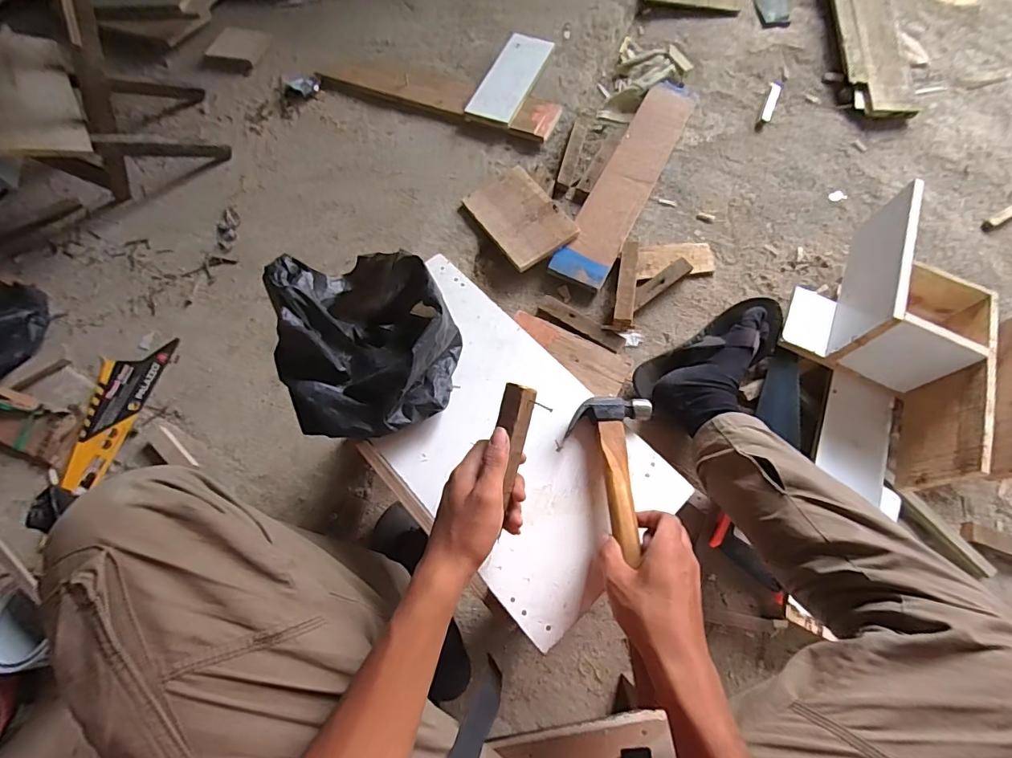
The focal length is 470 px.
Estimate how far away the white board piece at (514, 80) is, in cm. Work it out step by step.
Opposite edges: (536, 37), (484, 119)
True size ≈ 21.1 cm
Apparent size = √((536 - 484)² + (119 - 37)²) = 97 px
Depth = focal length × true size / apparent size = 470 × 21.1 / 97 = 102.2 cm
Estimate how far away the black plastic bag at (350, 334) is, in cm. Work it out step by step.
Opposite edges: (274, 347), (461, 347)
True size ≈ 20.5 cm
Apparent size = 461 - 274 = 187 px
Depth = focal length × true size / apparent size = 470 × 20.5 / 187 = 51.5 cm
